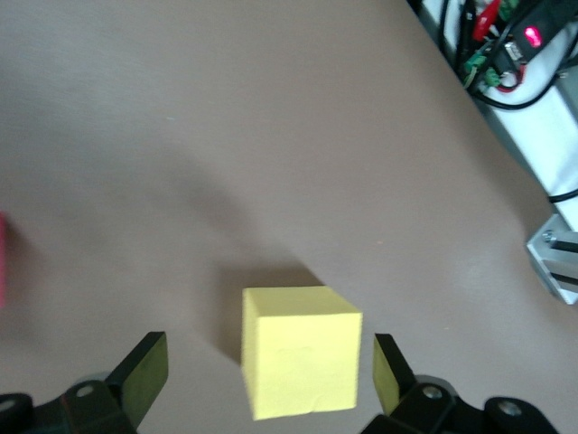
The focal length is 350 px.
**Is the yellow cube near (x=299, y=363) less than 4 inches away from the gripper tips or not?**
Yep.

